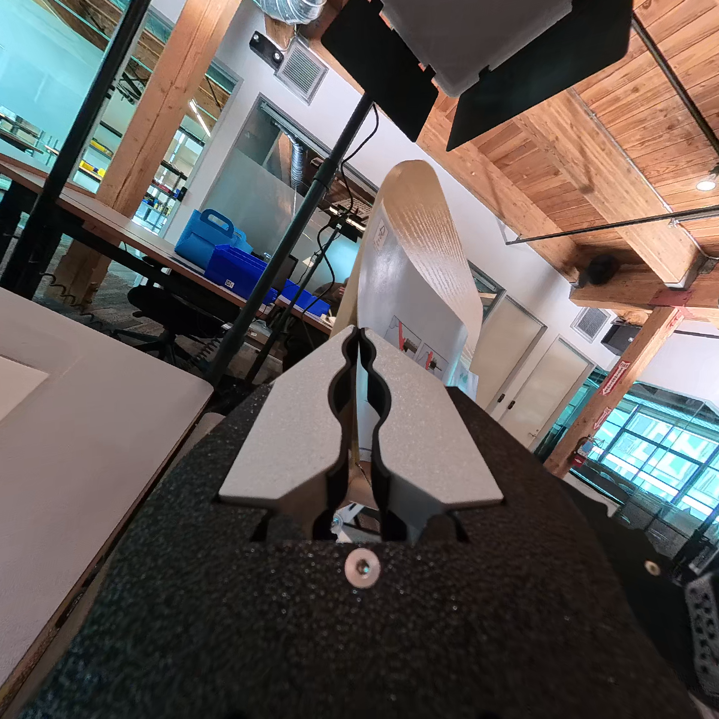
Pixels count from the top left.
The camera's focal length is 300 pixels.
quick q: the point at [487, 314] under 20 feet from the cam? True or false? true
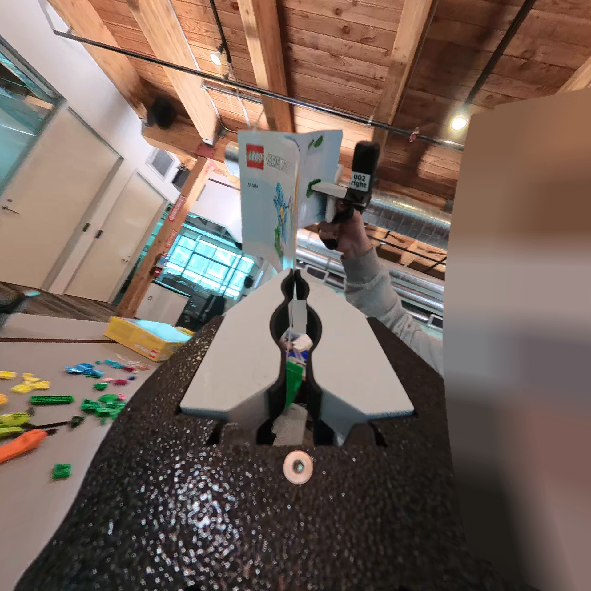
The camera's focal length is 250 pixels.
quick q: the point at [276, 169] under 0.4 feet from the cam? True or false? false
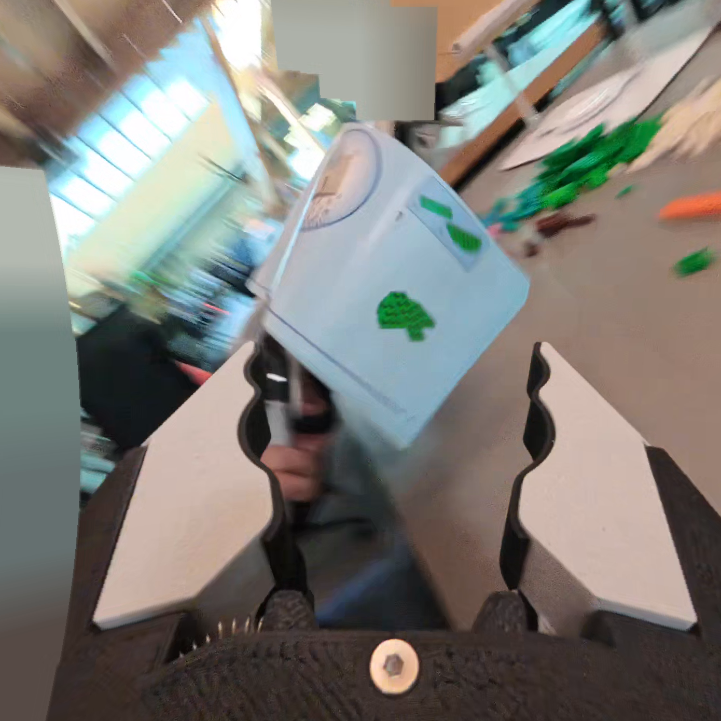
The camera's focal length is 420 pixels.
quick q: the point at [531, 427] under 0.81 feet from the cam? True or false? true
